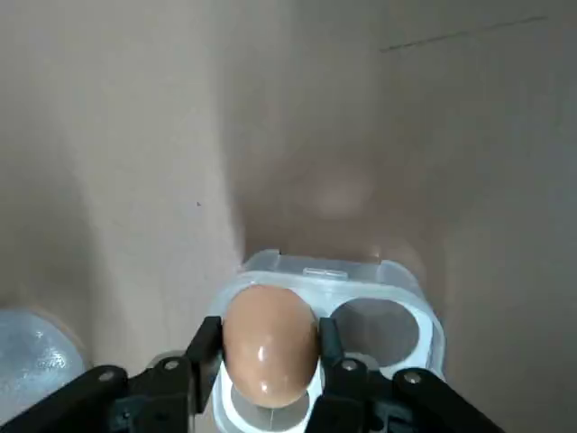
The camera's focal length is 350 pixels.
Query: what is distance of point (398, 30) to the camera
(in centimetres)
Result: ~14.8 centimetres.
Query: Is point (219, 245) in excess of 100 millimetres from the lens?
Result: Yes.
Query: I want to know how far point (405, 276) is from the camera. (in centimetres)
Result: ~16.8 centimetres.
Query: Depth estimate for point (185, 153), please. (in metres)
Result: ~0.180 metres.
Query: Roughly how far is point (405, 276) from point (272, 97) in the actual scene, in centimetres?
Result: ~10.6 centimetres.
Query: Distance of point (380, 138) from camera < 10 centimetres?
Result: No.
